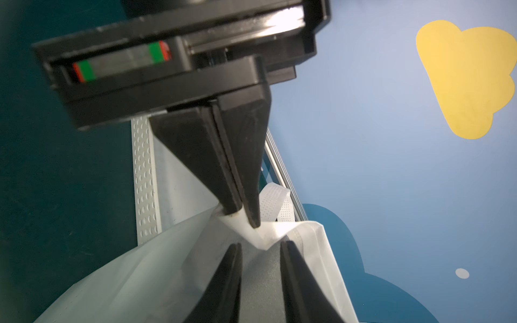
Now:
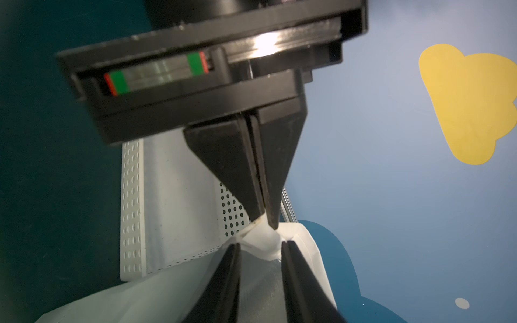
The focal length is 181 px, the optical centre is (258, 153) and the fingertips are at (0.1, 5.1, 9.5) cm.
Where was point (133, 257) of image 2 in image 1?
[148, 222]
